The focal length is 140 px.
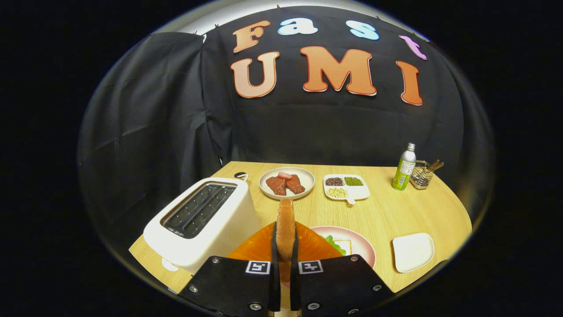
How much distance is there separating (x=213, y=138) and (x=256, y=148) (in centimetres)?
30.7

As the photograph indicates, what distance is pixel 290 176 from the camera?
1.804ft

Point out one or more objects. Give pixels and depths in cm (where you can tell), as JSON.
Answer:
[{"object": "green bottle", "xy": [404, 167], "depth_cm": 39.5}, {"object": "white tray", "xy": [412, 252]}, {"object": "pink plate", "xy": [363, 244], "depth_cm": 23.2}, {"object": "leafy greens", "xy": [331, 241]}, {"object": "toaster", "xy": [205, 220], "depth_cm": 16.8}, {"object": "wire caddy", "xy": [423, 175]}]

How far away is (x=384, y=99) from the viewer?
0.54 metres

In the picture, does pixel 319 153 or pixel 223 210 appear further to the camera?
pixel 319 153

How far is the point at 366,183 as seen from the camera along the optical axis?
53.0 centimetres

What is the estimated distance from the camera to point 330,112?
0.66m

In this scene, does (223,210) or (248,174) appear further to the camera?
(248,174)

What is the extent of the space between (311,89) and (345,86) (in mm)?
173

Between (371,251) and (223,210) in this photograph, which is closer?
(223,210)

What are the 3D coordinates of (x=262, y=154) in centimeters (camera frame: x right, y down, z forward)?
(-14.9, -7.5, 91.7)

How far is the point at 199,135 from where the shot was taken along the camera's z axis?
775 mm

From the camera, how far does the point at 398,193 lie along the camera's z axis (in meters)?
0.43

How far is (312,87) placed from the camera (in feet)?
2.03

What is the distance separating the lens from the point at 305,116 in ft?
2.34

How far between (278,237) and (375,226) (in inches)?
13.89

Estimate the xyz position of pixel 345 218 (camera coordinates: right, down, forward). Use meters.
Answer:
(0.171, 0.176, 0.361)

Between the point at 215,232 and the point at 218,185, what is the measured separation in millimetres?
134
